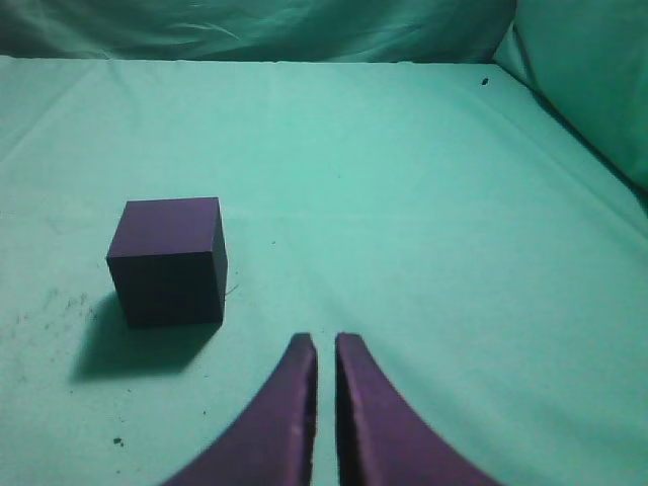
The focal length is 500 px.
1. depth of the spot at column 150, row 334
292 mm.
2. depth of the spot at column 335, row 151
467 mm.
3. depth of the spot at column 264, row 165
447 mm.
4. depth of the spot at column 41, row 120
518 mm.
5. depth of the spot at column 297, row 167
444 mm.
